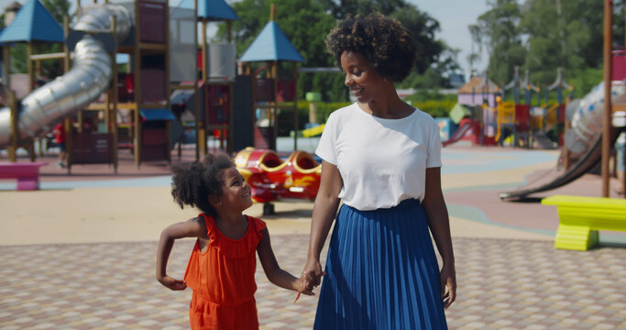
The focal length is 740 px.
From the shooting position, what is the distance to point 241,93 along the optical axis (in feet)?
89.3

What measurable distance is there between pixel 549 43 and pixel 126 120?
148 feet

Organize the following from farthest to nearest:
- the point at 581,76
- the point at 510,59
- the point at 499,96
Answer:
the point at 510,59 > the point at 581,76 > the point at 499,96

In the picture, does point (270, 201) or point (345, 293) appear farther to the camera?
point (270, 201)

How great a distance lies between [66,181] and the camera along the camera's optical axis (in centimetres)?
1697

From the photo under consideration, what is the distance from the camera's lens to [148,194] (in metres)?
14.1

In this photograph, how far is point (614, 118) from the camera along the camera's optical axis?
1298cm

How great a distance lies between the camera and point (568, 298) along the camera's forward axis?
593 cm

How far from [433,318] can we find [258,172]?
7.96 metres

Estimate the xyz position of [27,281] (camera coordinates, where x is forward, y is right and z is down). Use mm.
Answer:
(6539, -2520, 1033)

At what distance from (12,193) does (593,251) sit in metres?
10.8

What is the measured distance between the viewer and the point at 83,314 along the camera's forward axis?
5441 millimetres

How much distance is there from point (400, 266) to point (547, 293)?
3562 mm

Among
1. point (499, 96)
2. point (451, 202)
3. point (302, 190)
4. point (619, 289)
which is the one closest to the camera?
point (619, 289)

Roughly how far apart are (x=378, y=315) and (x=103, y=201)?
423 inches

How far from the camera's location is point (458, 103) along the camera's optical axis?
151ft

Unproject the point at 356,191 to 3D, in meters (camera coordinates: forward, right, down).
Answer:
(2.96, 0.17, 0.10)

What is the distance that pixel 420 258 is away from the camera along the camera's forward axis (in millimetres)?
2980

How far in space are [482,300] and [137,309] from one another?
269 cm

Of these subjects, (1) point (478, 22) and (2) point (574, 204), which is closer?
(2) point (574, 204)

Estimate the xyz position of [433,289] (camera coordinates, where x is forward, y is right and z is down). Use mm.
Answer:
(2980, 484, 500)

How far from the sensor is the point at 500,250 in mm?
8102
